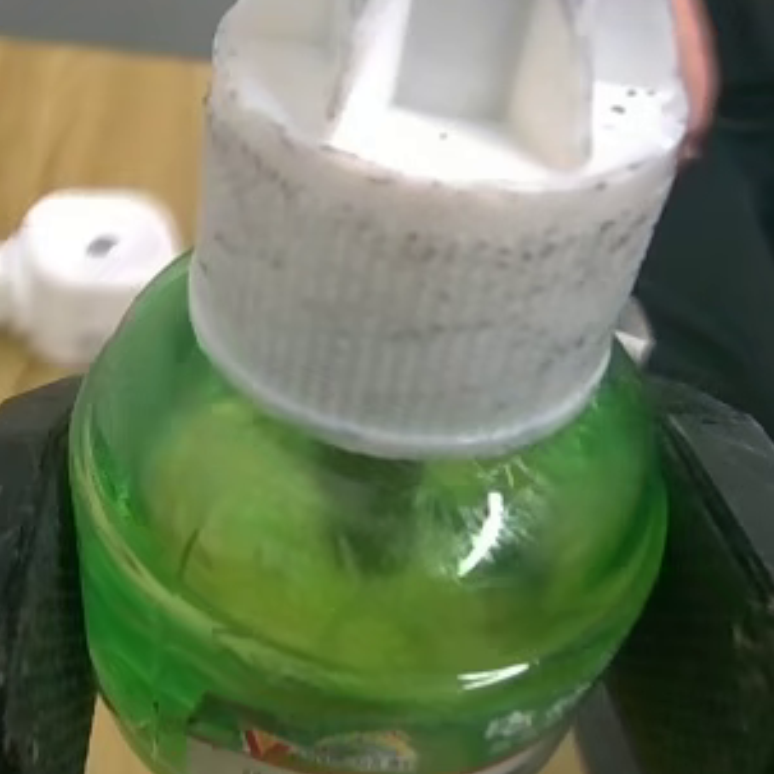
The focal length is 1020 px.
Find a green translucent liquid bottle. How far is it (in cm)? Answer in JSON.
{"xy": [346, 647], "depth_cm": 6.1}
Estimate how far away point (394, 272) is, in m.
0.053
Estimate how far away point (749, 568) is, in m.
0.063
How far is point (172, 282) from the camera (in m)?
0.071
